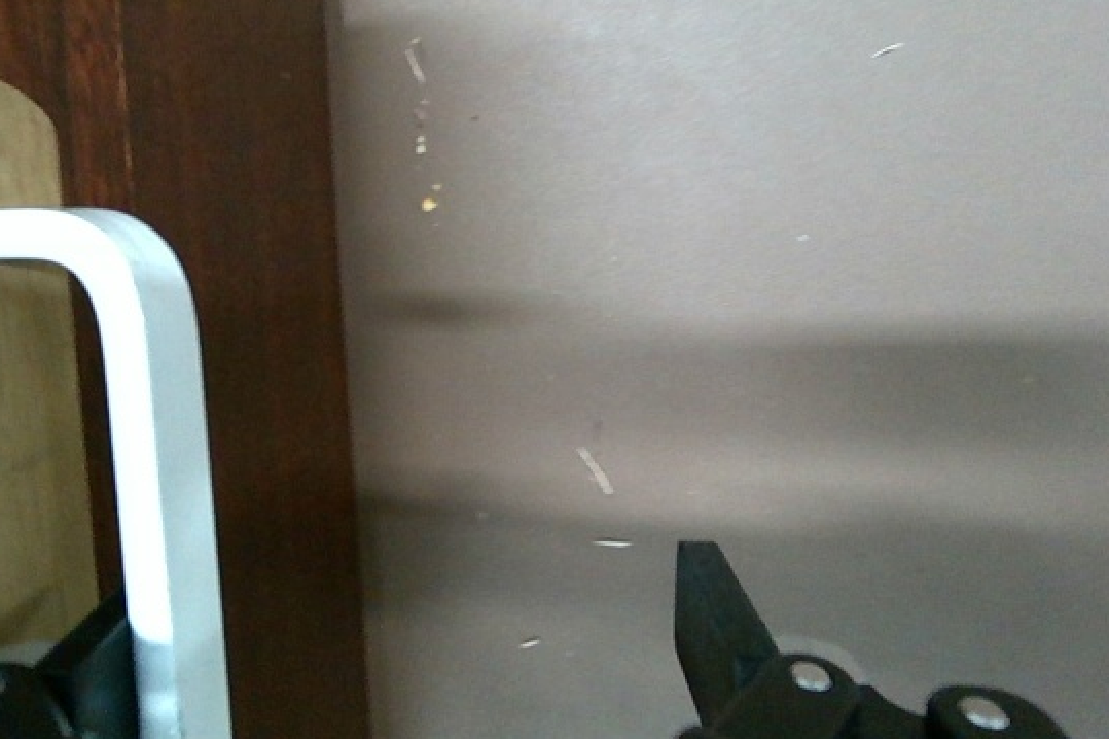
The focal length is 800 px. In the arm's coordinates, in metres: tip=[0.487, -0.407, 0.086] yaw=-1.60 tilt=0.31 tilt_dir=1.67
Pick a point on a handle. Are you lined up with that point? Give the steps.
Handle: pixel (161, 458)
Going straight down, the gripper lands at: (555, 413)
Offset right in the picture ~ -0.022 m
Offset up in the picture ~ 0.039 m (measured in the arm's xy plane; from this camera angle, the point appears below the landing spot)
Picture right, in the arm's axes = (cos(yaw), sin(yaw)) = (cos(-1.60), sin(-1.60)) = (-0.029, -1.000)
Picture up, in the arm's axes = (-sin(yaw), cos(yaw)) = (1.000, -0.029)
Move = offset right * picture right + offset up * picture up = -0.022 * (-0.029, -1.000) + 0.039 * (1.000, -0.029) = (0.040, 0.021) m
Goal = tip + move = (0.487, -0.407) + (0.040, 0.021) = (0.527, -0.386) m
Distance to move = sqrt(0.040**2 + 0.021**2) = 0.045 m
Lined up (within 0.02 m)? 0.045 >= 0.02, so no
